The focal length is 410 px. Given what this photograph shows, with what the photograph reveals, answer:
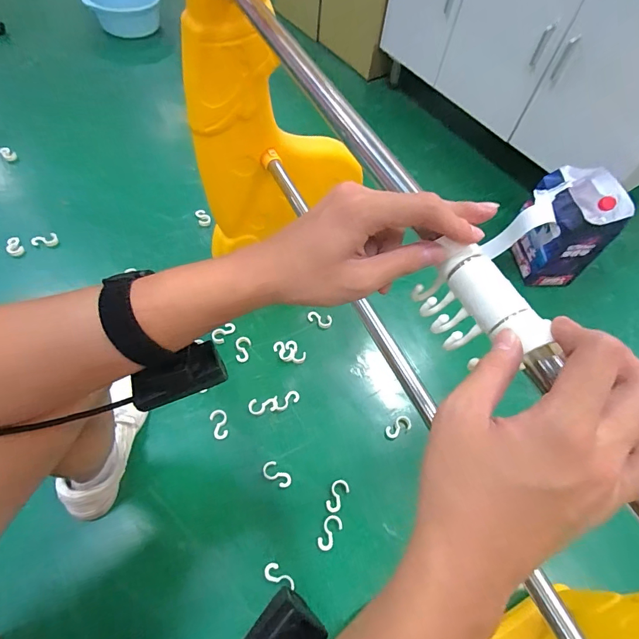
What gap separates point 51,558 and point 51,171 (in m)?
1.106

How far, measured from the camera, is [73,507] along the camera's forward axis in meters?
0.687

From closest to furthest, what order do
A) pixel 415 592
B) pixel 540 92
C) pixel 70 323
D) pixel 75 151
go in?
pixel 415 592
pixel 70 323
pixel 540 92
pixel 75 151

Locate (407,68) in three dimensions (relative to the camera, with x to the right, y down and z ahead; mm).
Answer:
(330, -939, 1538)

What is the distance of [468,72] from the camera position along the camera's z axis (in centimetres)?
136.3

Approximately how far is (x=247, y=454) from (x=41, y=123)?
4.698ft

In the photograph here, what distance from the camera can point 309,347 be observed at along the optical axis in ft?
3.174

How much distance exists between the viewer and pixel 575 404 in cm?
17.5

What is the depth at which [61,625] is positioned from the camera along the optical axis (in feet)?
2.193

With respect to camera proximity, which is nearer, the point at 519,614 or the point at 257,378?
the point at 519,614

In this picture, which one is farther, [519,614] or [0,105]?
[0,105]

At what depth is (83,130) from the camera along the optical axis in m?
1.342

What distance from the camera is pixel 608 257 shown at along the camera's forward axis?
50.71 inches

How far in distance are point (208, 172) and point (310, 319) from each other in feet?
1.379

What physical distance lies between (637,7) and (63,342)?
4.222ft

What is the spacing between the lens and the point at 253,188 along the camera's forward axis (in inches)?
30.64

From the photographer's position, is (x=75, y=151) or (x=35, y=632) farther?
(x=75, y=151)

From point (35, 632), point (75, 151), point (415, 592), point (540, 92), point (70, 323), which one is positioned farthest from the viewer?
point (75, 151)

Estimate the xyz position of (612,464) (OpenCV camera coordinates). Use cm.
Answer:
(12.8, 6.3, 18.0)

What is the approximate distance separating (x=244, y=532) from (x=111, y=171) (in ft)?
3.811

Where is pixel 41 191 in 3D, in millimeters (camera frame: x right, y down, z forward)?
(-860, -397, 1270)

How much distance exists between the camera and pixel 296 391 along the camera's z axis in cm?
89.5

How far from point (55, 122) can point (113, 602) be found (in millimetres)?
1463
